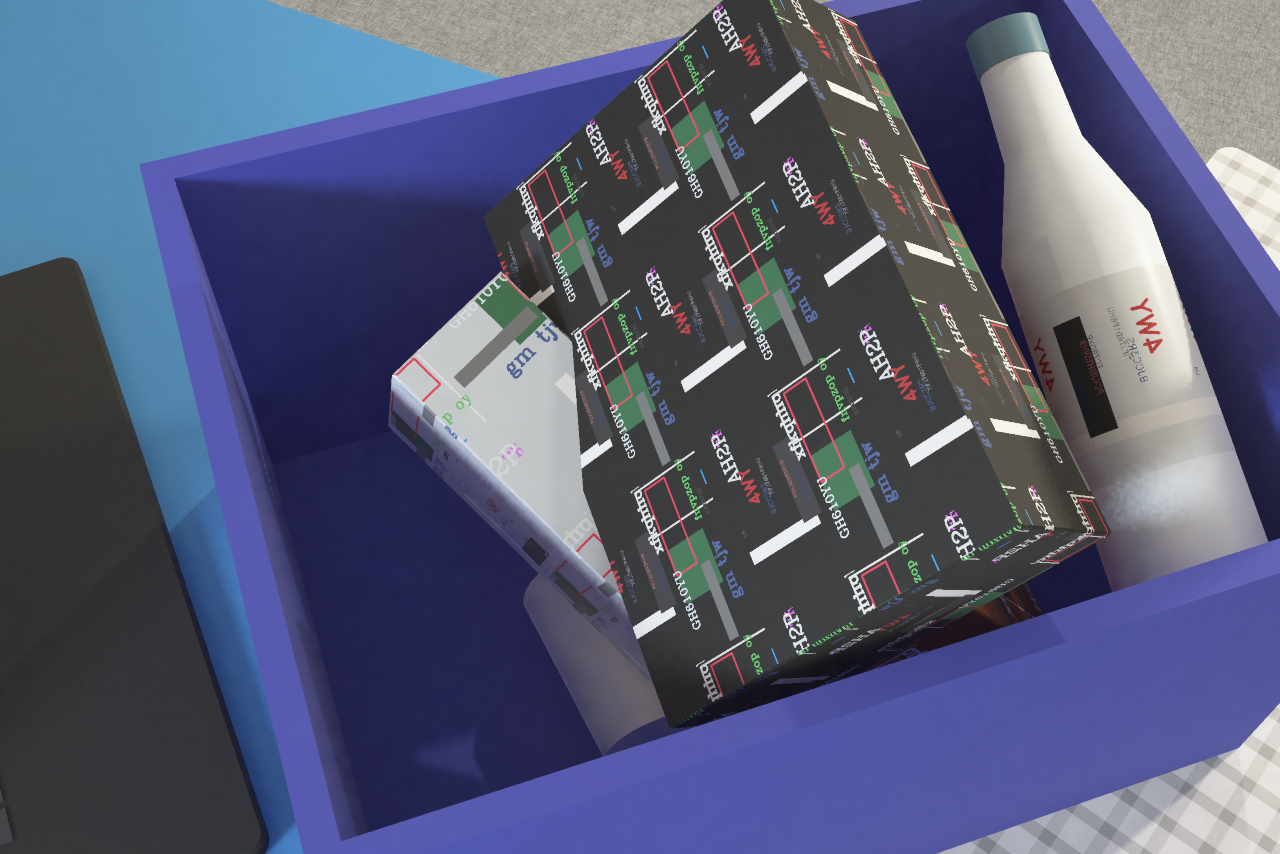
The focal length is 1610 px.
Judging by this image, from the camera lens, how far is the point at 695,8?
91.53 inches

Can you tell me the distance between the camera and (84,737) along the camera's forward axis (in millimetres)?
723

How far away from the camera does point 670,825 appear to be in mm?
548

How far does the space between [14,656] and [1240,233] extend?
1.852 ft

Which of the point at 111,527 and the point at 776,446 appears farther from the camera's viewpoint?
the point at 111,527

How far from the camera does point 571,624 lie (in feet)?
2.286

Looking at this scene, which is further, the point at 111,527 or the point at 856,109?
the point at 111,527

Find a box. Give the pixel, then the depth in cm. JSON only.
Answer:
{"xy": [784, 367], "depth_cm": 53.4}

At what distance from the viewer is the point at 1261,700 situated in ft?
2.237

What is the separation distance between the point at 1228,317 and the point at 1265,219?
0.313 metres

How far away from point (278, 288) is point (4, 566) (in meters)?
0.204

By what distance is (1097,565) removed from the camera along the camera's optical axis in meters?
0.788

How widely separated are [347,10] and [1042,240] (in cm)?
186.4

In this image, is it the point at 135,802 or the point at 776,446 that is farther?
the point at 135,802

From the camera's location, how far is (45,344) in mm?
836

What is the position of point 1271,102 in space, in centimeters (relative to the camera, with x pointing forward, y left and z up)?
(224.7, -88.1, 45.3)

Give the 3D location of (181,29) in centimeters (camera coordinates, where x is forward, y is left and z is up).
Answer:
(97.6, 27.8, 24.1)

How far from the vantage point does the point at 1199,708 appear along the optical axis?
0.658 metres
